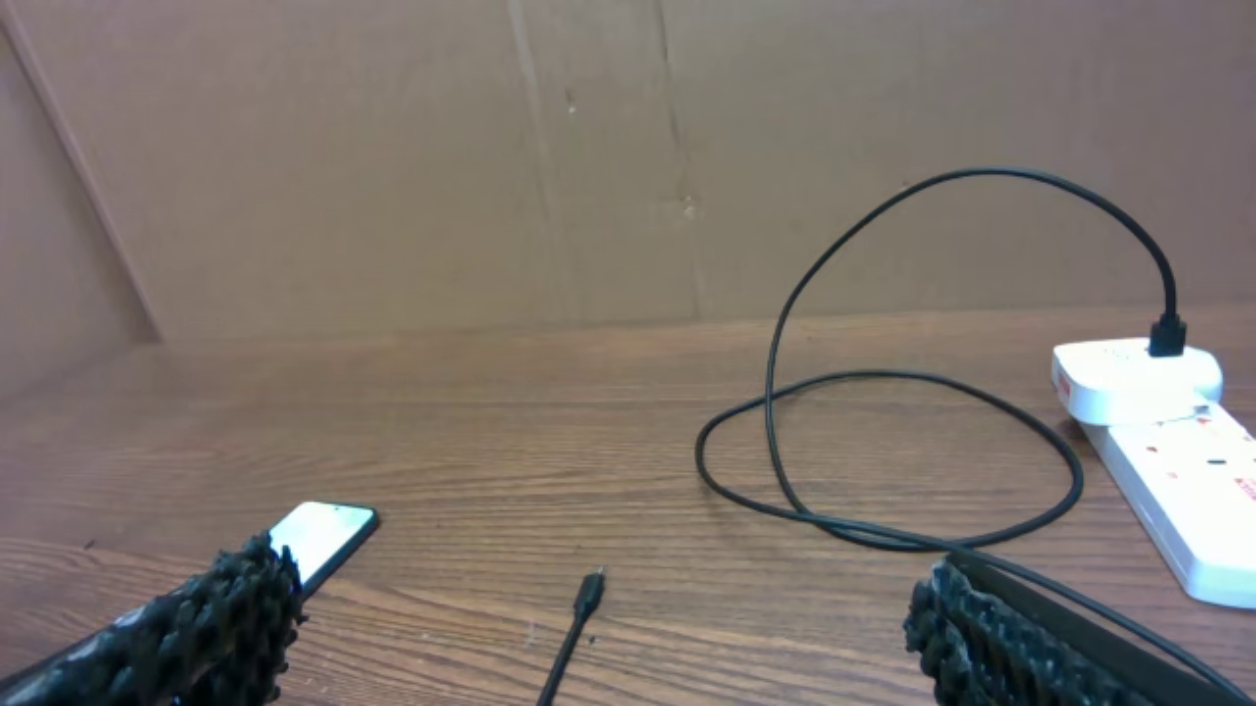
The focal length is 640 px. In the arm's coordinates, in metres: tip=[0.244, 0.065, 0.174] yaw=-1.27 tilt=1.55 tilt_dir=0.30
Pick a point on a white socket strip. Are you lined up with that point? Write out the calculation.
White socket strip: pixel (1176, 452)
Spot straight below the gripper: below the image
Gap right in the image ≈ 0.257 m
Gap up in the image ≈ 0.199 m
Image right, in the arm's axes = (cos(yaw), sin(yaw)) = (cos(-1.27), sin(-1.27)) = (0.296, -0.955)
Image up, in the arm's axes = (-sin(yaw), cos(yaw)) = (0.955, 0.296)
Move = gap right × image right + gap up × image up = 0.257 × (0.296, -0.955) + 0.199 × (0.955, 0.296) = (0.266, -0.187) m
Target = tip + move = (0.244, 0.065) + (0.266, -0.187) = (0.510, -0.122) m
Distance to move = √(0.266² + (-0.187)²) = 0.325 m
Lined up (within 0.02 m)? 0.325 ≥ 0.02, so no
